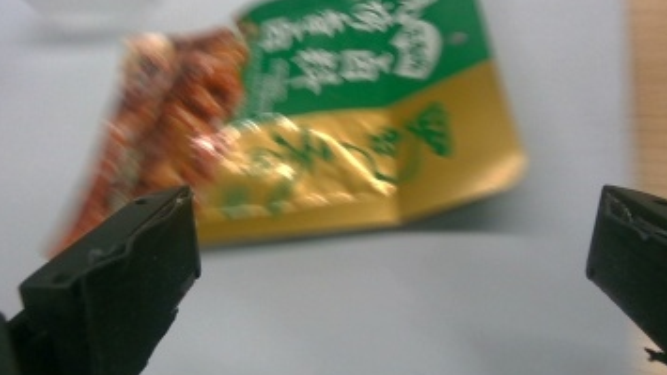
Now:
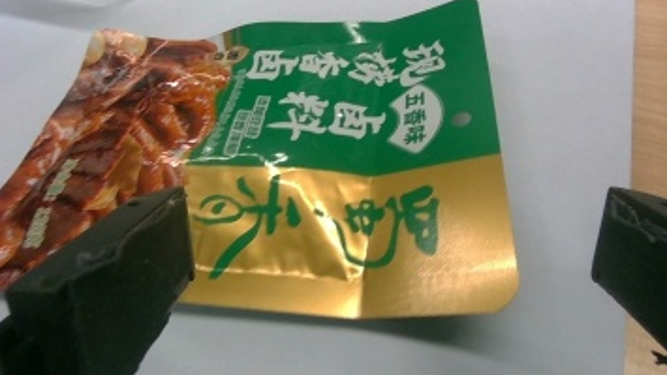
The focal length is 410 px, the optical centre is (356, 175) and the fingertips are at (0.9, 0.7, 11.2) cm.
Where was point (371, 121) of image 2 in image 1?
[377, 60]
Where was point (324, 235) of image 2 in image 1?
[354, 163]
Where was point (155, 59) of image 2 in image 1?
[180, 52]
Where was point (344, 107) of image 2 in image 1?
[352, 54]
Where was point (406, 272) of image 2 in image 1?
[431, 176]
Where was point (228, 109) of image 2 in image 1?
[252, 78]
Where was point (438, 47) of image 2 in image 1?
out of view
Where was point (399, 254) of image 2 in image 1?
[422, 164]
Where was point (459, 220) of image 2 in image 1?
[467, 124]
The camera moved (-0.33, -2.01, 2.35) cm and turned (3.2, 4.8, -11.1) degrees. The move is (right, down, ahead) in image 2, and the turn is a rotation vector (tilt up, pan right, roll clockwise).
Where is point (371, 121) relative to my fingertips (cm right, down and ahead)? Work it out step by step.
Match in image 1: (377, 60)
Lens distortion: small
Without the rotation = (377, 60) rotated by (-3.2, -4.8, 11.1) degrees = (362, 87)
Disparity in y = 87 - 121 = -34 px
Pixels from centre = 87 - 175 = -88 px
Depth = (focal length * move down - pixels from centre * move ahead) / disparity = (410 * (-2.01) - (-88) * 2.35) / (-34) = (-824.1 - (-206.8)) / (-34) = -617.3 / (-34) = 18.2 cm
Right of the camera = (x - centre x) * depth / focal length = (371 - 356) * 18.2 / 410 = 0.7 cm
Down from the camera = (y - centre y) * depth / focal length = (121 - 175) * 18.2 / 410 = -2.4 cm
Offset = (right, down, depth) - fingertips = (0.7, -2.4, 18.2) - (0.9, 0.7, 11.2) = (-0.2, -3.1, 7.0) cm
Between the fingers? no
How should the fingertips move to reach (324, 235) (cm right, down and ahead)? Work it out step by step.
Match in image 1: (354, 163)
Lens distortion: small
Without the rotation = (354, 163) rotated by (-3.2, -4.8, 11.1) degrees = (320, 182)
Disparity in y = 182 - 235 = -53 px
Pixels from centre = 182 - 175 = 7 px
Depth = (focal length * move down - pixels from centre * move ahead) / disparity = (410 * (-2.01) - 7 * 2.35) / (-53) = (-824.1 - 16.45) / (-53) = -840.55 / (-53) = 15.9 cm
Right of the camera = (x - centre x) * depth / focal length = (324 - 356) * 15.9 / 410 = -1.2 cm
Down from the camera = (y - centre y) * depth / focal length = (235 - 175) * 15.9 / 410 = 2.3 cm
Offset = (right, down, depth) - fingertips = (-1.2, 2.3, 15.9) - (0.9, 0.7, 11.2) = (-2.1, 1.6, 4.7) cm
Between the fingers? no
